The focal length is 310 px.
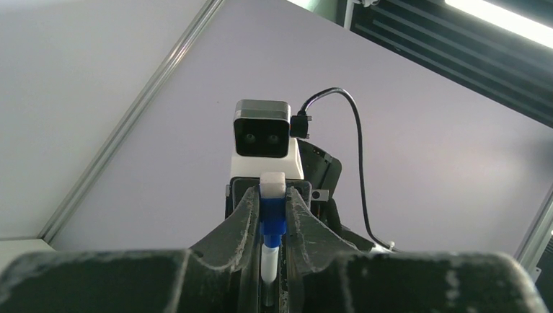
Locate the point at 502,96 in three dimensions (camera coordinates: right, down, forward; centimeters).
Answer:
(191.5, -51.0, 260.6)

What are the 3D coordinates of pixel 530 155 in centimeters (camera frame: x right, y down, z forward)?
(63.0, -0.3, 76.1)

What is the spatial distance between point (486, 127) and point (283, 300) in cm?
82.6

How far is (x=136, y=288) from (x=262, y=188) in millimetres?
108

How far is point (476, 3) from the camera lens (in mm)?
1911

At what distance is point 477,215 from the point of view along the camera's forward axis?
744 millimetres

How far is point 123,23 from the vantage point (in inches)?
28.52

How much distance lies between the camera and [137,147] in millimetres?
877

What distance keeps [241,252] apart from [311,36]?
906 mm

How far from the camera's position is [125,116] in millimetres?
876

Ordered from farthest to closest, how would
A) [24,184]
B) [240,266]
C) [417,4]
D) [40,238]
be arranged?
1. [417,4]
2. [40,238]
3. [24,184]
4. [240,266]

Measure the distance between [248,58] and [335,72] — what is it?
0.255 meters

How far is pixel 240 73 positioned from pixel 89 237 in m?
0.614

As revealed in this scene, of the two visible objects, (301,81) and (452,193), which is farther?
(301,81)

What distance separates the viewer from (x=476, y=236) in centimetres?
73.4

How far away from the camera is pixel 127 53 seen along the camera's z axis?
78.0 centimetres

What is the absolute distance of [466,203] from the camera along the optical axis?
75.2cm

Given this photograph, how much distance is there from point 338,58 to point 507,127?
18.48 inches

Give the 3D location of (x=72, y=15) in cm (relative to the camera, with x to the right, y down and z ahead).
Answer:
(-40.6, -28.0, 61.3)

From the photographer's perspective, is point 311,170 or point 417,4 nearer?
point 311,170

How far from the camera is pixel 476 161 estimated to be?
771mm

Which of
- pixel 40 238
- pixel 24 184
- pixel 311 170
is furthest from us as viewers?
pixel 40 238

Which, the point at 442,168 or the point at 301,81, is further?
the point at 301,81
